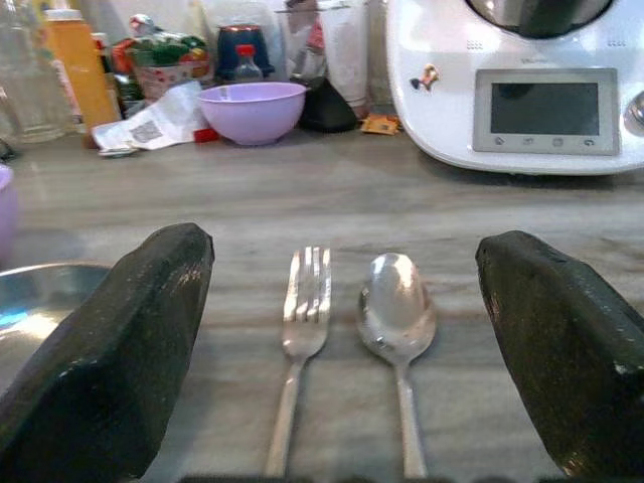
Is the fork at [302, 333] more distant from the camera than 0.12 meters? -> Yes
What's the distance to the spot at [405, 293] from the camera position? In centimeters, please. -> ~21.6 centimeters
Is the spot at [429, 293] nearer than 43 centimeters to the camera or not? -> Yes
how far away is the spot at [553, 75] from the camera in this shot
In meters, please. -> ~0.378 meters
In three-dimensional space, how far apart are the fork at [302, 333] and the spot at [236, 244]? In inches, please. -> ~4.7 inches
